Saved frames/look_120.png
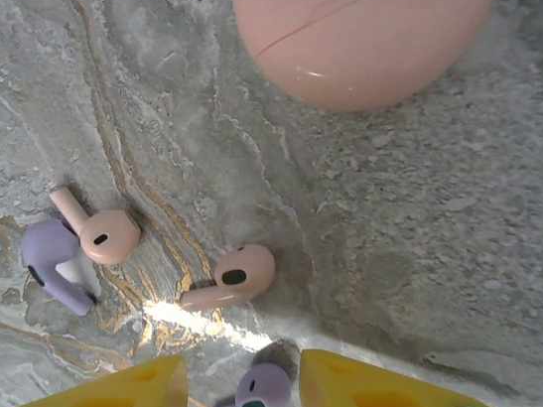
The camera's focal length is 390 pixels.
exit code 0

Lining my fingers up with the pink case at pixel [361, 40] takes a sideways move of 0.8 in to the right.
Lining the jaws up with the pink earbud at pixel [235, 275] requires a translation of 0.1 in to the left and 0.8 in up.
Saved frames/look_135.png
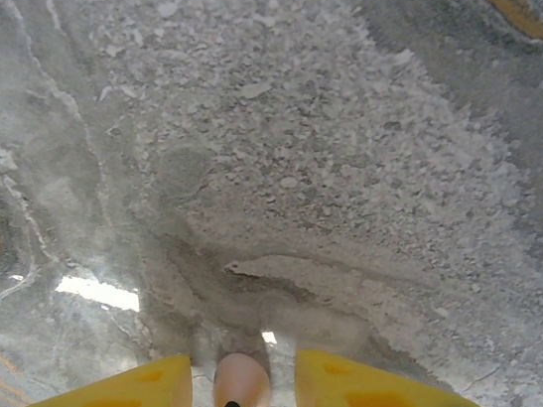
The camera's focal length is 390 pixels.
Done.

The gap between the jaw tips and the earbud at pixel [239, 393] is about 0.2 in.
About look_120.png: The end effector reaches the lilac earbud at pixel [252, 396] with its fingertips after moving 0.1 in to the right, 0.5 in down and 0.1 in forward.
